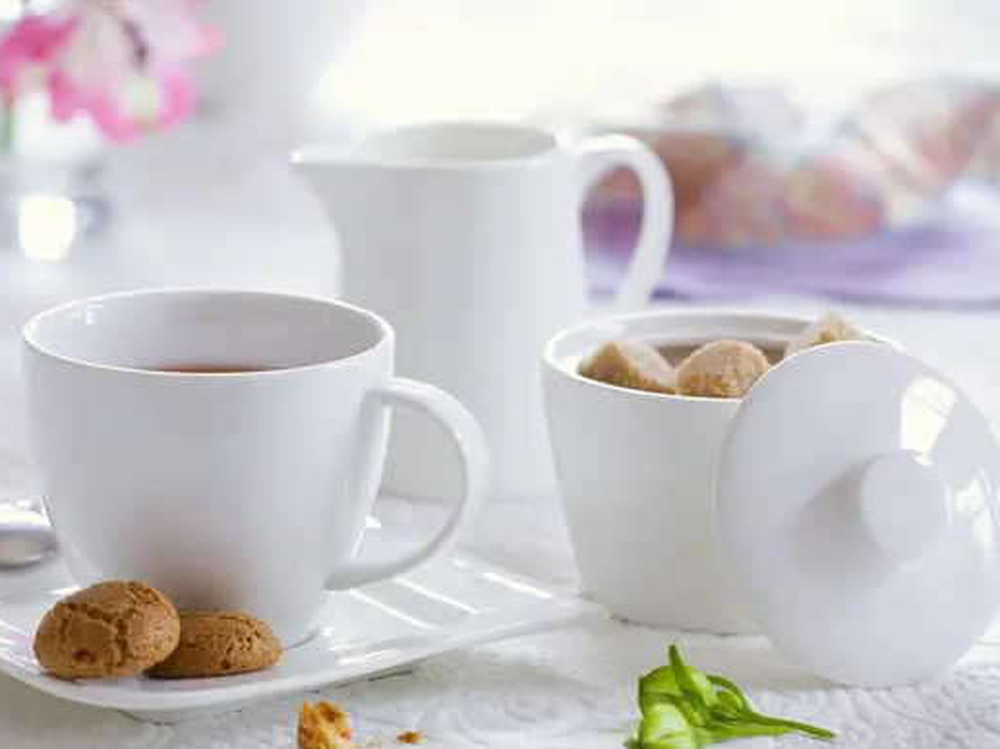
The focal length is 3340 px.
**Could you tell me the width of the white teacup at <227, 446> (inches)? Just the number.**
3.1

**How wide does the hand have to open to take the white milk jug (inches)? Just the number.**
4.3

**Judging true size rather than image size, which is larger, the white teacup at <227, 446> or the jug handle at <652, 208>?**
white teacup

**how long the almond cookie at <107, 631> is (inches)? Just the number.**
1.3

